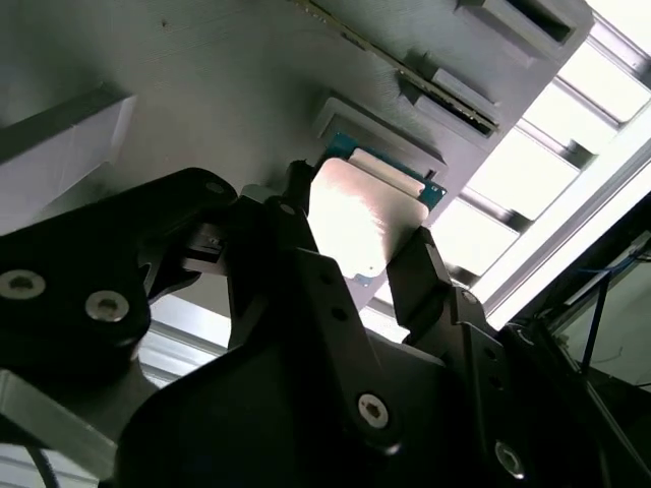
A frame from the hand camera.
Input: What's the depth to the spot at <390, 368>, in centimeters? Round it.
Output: about 8 cm
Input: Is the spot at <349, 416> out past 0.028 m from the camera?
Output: yes
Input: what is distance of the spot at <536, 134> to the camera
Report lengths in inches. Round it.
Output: about 7 in
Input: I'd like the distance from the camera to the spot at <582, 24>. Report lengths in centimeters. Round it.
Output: about 13 cm
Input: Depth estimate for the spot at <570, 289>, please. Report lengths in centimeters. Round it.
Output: about 109 cm
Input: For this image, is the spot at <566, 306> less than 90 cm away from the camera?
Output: no
